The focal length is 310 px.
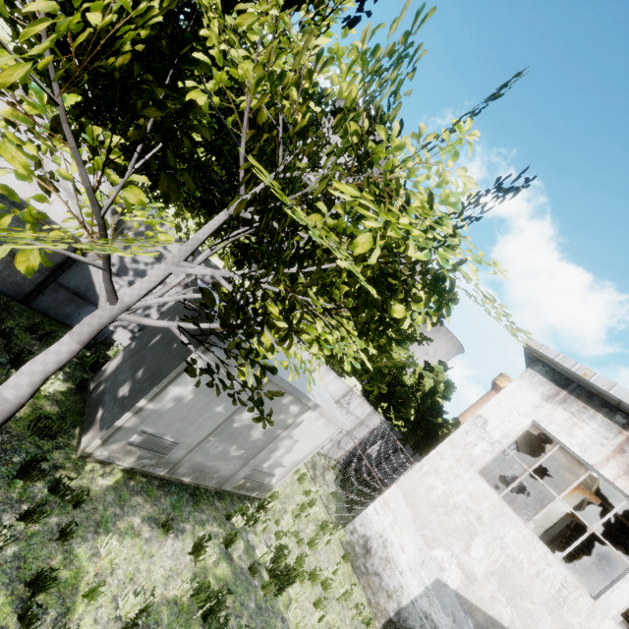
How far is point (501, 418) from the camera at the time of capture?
36.3ft

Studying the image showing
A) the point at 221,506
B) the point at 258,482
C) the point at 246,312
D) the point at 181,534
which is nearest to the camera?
the point at 246,312

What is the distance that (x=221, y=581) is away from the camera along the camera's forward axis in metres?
6.32

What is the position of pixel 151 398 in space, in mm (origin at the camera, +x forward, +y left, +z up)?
(5754, 2976, -1537)

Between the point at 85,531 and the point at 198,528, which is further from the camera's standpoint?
the point at 198,528

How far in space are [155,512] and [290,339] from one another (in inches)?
227

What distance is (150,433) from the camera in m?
6.16

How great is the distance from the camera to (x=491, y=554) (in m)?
9.30

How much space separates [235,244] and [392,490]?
46.3ft

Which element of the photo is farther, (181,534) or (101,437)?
(181,534)

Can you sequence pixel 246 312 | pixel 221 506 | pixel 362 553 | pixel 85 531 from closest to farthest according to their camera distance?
1. pixel 246 312
2. pixel 85 531
3. pixel 221 506
4. pixel 362 553

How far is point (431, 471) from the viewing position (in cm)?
1127

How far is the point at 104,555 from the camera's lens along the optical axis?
4.91m

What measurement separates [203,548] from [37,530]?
9.47 ft

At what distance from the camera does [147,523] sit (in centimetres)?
594

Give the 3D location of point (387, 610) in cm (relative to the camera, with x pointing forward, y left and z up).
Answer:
(980, -228, -923)

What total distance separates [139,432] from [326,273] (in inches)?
189

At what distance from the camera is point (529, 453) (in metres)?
17.8

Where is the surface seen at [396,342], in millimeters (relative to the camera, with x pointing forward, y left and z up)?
(3572, -932, -318)

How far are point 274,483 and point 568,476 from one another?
39.1 feet

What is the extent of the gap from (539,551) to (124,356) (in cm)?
1215

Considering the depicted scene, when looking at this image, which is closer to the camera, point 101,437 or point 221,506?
point 101,437

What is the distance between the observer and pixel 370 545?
11.0 meters
